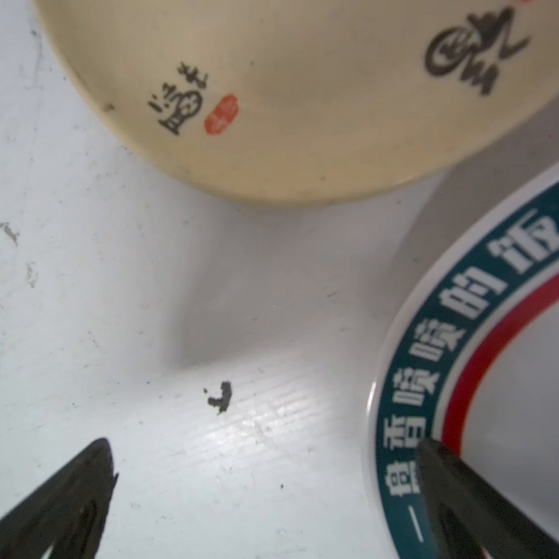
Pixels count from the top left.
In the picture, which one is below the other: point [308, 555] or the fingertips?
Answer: point [308, 555]
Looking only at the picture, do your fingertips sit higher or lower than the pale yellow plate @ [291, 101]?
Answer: lower
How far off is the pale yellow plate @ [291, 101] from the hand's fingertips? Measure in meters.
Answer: about 0.10m
